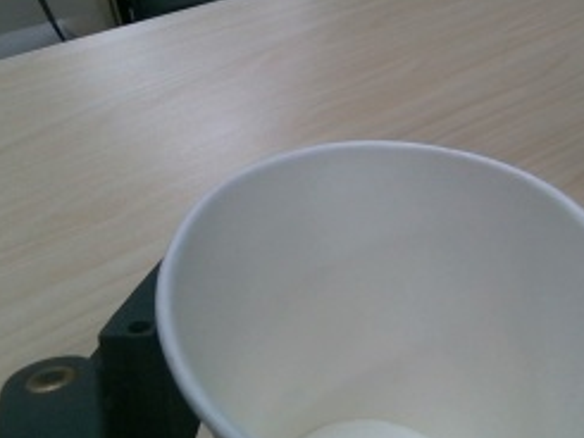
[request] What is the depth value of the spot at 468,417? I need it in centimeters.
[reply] Depth: 10.4cm.
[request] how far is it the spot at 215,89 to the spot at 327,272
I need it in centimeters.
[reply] Approximately 25.6cm.
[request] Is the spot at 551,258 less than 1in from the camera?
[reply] no
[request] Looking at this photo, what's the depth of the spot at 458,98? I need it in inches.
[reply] It's roughly 12.4in from the lens.
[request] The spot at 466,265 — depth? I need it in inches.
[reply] Somewhere near 3.6in.
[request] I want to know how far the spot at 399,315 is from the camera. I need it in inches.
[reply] About 4.1in from the camera.
